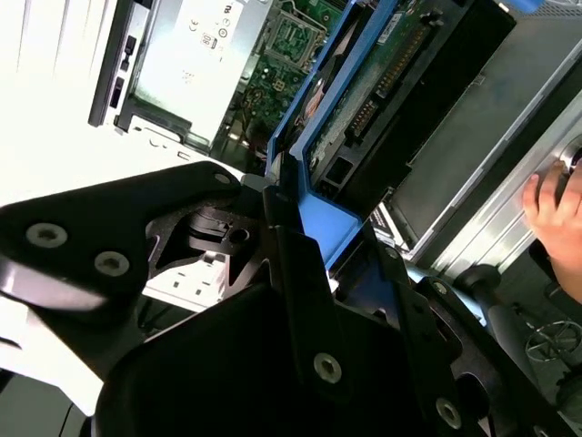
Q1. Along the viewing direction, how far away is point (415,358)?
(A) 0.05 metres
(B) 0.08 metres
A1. (B) 0.08 metres

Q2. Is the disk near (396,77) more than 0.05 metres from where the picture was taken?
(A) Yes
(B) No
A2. (A) Yes

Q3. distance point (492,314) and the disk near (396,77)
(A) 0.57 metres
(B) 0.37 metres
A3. (A) 0.57 metres

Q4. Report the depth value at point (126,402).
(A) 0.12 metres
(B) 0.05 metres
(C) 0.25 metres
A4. (B) 0.05 metres

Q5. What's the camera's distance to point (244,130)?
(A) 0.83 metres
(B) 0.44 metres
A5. (B) 0.44 metres

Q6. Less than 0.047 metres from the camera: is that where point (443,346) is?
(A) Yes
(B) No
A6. (B) No

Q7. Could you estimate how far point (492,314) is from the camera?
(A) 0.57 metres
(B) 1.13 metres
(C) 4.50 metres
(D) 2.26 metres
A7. (A) 0.57 metres

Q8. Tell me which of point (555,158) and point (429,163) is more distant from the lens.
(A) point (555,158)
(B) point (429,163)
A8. (A) point (555,158)

